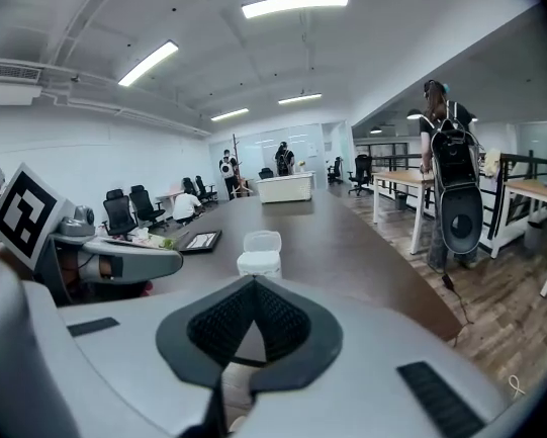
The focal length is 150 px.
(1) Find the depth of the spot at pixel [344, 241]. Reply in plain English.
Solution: The camera depth at the spot at pixel [344, 241] is 0.41 meters.
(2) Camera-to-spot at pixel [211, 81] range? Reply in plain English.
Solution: From the viewpoint of this photo, the spot at pixel [211, 81] is 2.99 meters away.
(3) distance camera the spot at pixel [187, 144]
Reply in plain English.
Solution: The z-distance from the camera to the spot at pixel [187, 144] is 4.43 meters.
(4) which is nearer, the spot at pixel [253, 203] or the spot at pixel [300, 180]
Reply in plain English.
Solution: Of the spot at pixel [253, 203] and the spot at pixel [300, 180], the lower depth value goes to the spot at pixel [300, 180].
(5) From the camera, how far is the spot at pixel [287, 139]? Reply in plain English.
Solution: Looking through the camera, the spot at pixel [287, 139] is about 4.69 meters away.
